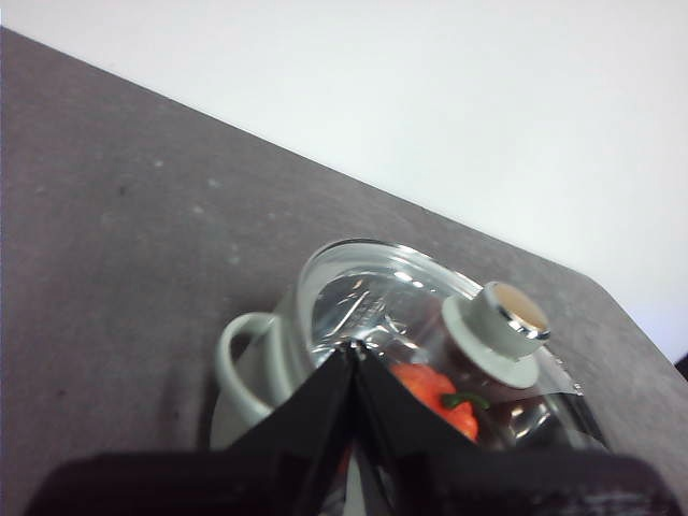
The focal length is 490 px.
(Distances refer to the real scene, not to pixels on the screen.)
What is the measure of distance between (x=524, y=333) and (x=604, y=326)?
785mm

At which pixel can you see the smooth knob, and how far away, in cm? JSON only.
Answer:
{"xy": [500, 324], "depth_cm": 27.0}

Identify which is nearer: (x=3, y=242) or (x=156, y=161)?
(x=3, y=242)

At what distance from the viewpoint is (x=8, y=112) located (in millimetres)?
491

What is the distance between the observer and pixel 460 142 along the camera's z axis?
2.793 feet

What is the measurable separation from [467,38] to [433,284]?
50.2 centimetres

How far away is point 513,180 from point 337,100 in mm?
382

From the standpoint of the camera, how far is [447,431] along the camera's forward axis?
84mm

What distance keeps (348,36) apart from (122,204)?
1.349ft

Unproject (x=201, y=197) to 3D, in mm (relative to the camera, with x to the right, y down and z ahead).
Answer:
(-172, -70, 558)

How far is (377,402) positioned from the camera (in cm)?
9.4

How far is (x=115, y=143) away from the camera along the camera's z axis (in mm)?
548

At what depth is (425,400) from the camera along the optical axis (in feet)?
1.085

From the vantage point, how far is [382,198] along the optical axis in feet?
2.776

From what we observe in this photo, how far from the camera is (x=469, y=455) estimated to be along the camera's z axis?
0.057 meters

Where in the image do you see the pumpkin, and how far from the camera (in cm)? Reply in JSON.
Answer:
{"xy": [435, 392], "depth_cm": 33.9}

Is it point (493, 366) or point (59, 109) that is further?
point (59, 109)

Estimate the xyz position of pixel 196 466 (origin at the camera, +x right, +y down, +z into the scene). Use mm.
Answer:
(-18, 23, 55)

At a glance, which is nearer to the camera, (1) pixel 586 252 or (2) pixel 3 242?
(2) pixel 3 242
